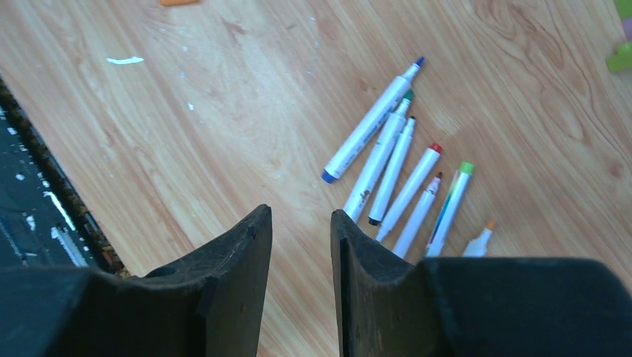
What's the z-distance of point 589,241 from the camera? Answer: Roughly 22.3cm from the viewpoint.
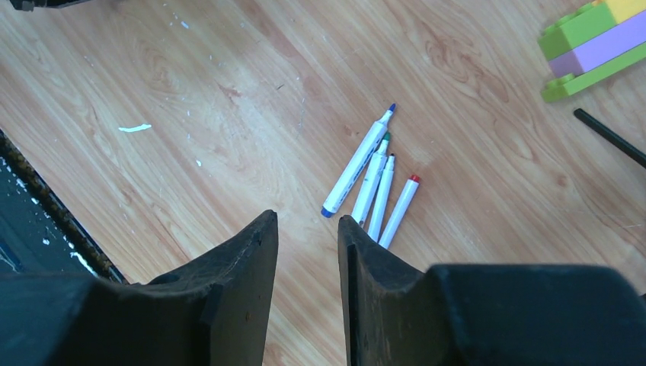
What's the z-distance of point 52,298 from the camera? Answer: Roughly 3.2cm from the viewpoint.
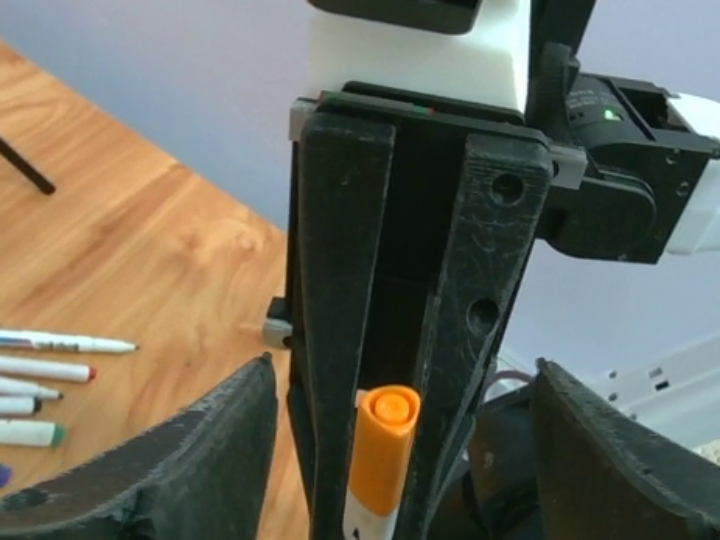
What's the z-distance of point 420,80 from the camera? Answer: Roughly 17.3cm from the viewpoint.
